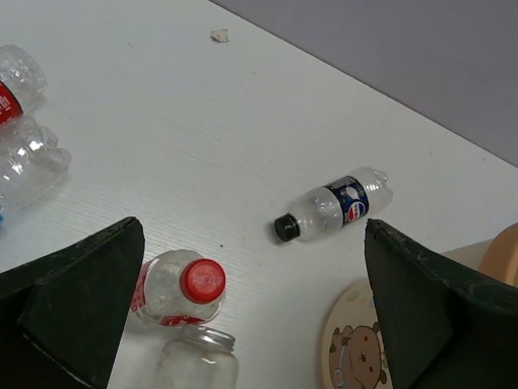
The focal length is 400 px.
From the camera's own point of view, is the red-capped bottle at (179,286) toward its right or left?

Left

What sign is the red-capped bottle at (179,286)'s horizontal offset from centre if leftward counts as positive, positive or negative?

Positive

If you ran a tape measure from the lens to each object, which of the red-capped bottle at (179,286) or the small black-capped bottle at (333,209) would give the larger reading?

The small black-capped bottle

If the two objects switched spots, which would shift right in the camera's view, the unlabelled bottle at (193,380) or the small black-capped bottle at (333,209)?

The unlabelled bottle

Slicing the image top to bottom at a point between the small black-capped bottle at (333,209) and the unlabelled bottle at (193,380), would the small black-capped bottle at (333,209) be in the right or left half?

Right

